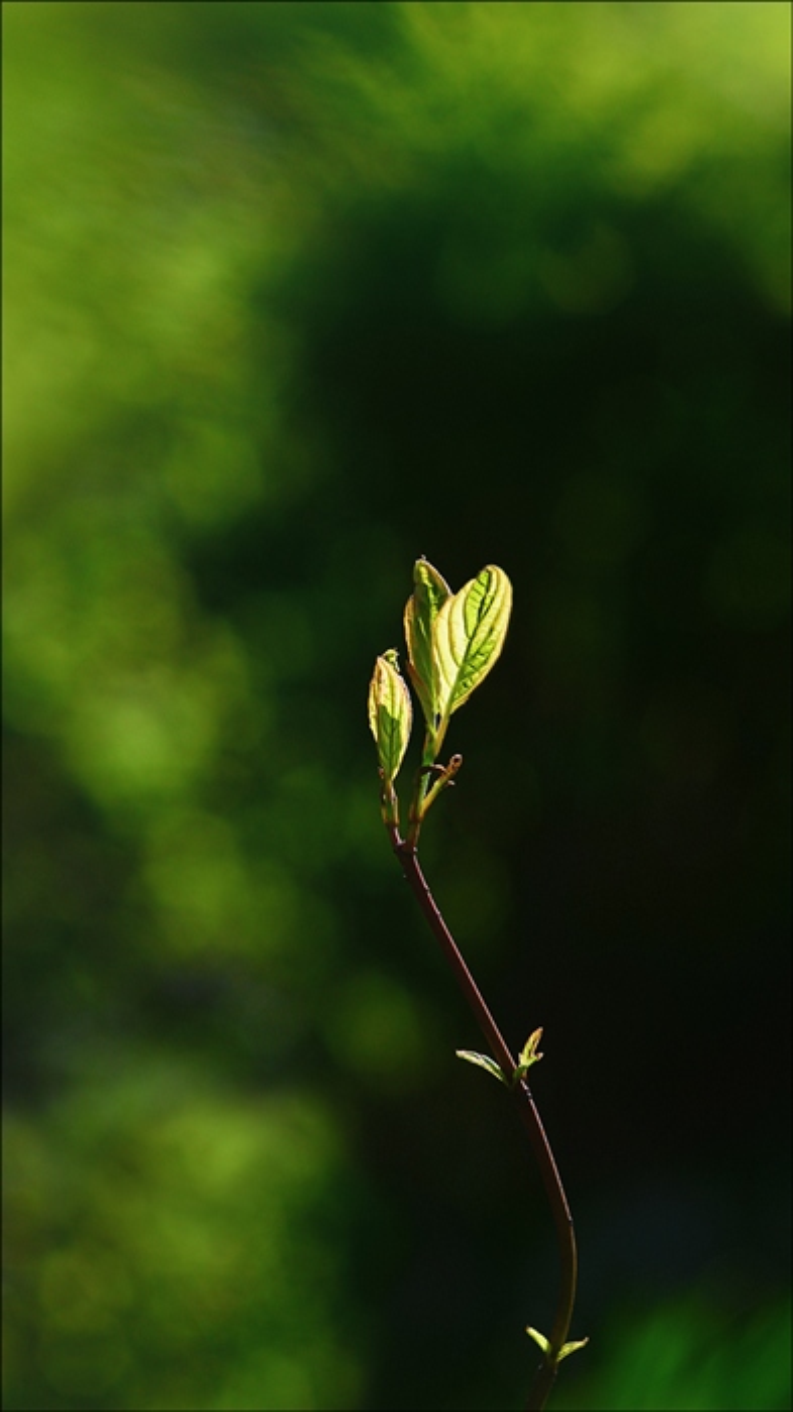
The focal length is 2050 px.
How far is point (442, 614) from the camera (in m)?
0.359
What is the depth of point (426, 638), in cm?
36.4
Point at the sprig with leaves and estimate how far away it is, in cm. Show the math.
Position in the image: (442, 686)
Edges: (418, 559), (545, 1400)
Size in the image = sqrt((545 - 418)^2 + (1400 - 559)^2) = 851 px
Real size: about 15.0 cm
Depth = focal length * real size / size in the image = 2050 * 15.0 / 851 = 36.1 cm
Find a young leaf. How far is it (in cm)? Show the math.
Position in the image: (422, 636)
Edges: (424, 559), (428, 729)
Size in the image = sqrt((428 - 424)^2 + (729 - 559)^2) = 170 px
Real size: about 3.0 cm
Depth = focal length * real size / size in the image = 2050 * 3.0 / 170 = 36.2 cm
